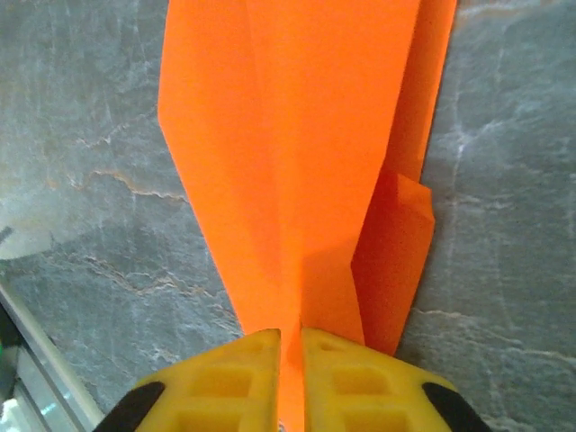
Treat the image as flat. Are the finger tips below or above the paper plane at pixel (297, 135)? The finger tips appear below the paper plane at pixel (297, 135) in the image.
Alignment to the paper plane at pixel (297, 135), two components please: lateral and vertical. You'd go 0.1 centimetres right and 5.0 centimetres up.
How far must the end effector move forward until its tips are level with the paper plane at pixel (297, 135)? Looks like 2.4 centimetres.
